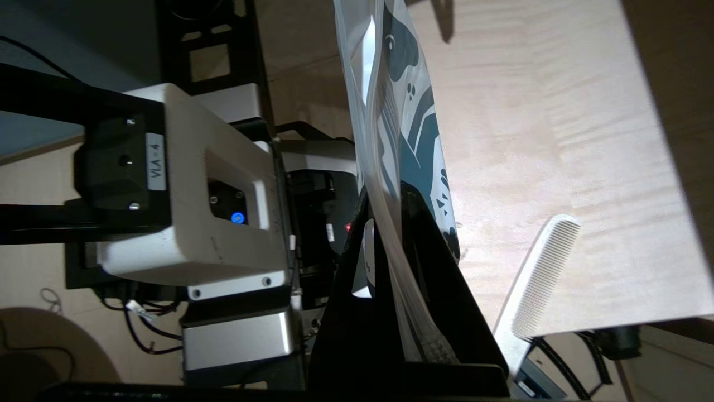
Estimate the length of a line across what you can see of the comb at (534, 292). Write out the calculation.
Real size ≈ 2.9 cm
Edges: (513, 284), (549, 299)
Apparent size = √((549 − 513)² + (299 − 284)²) = 39 px
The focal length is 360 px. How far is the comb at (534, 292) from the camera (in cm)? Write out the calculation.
Depth = focal length × real size / apparent size = 360 × 2.9 / 39 = 26.8 cm
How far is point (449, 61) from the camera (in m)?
0.316
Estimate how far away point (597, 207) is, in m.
0.277
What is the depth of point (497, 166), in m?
0.295
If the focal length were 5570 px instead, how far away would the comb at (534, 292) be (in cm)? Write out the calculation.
Depth = focal length × real size / apparent size = 5570 × 2.9 / 39 = 414.2 cm
